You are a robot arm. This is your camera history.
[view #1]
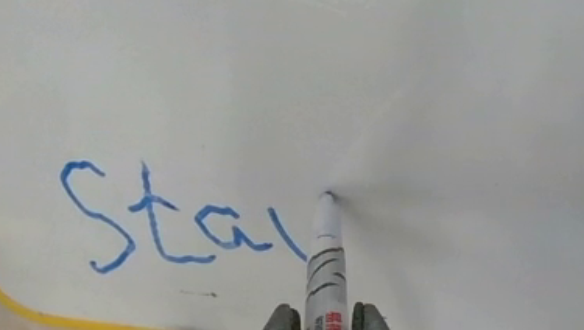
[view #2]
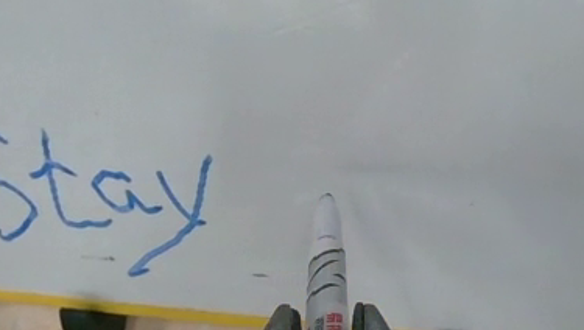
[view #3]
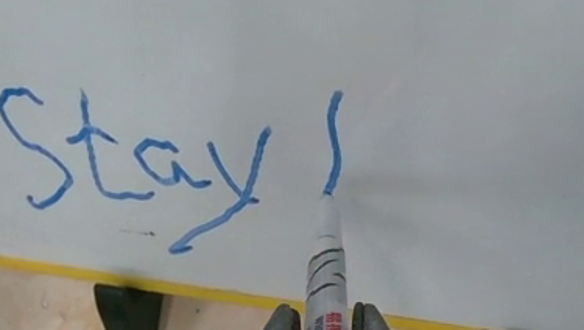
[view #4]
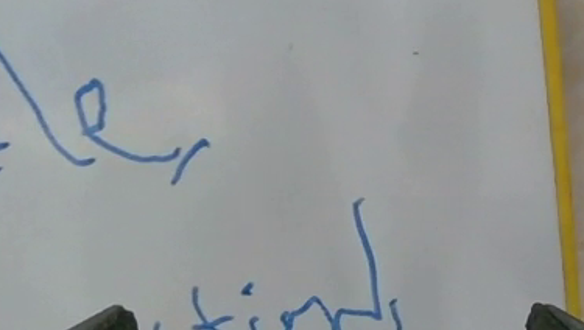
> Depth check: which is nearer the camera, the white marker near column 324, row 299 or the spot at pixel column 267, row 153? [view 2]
the white marker near column 324, row 299
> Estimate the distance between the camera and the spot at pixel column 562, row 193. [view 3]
0.194 m
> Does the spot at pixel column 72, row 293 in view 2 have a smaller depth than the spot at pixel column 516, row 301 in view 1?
no
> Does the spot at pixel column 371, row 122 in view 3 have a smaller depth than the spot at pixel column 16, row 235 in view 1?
yes
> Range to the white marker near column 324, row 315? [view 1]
0.129 m
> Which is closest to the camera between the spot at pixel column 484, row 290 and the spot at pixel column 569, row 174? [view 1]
the spot at pixel column 569, row 174
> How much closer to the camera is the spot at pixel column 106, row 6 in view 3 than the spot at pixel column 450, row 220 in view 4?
0.062 m
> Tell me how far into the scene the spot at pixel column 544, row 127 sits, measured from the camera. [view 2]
0.202 m
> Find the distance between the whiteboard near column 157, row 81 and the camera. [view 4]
0.258 m
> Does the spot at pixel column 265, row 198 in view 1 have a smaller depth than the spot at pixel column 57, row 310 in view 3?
yes
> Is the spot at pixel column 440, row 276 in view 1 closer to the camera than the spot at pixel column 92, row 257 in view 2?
yes
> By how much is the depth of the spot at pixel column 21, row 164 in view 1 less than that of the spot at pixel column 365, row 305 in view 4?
0.040 m
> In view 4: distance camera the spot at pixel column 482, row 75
0.247 m
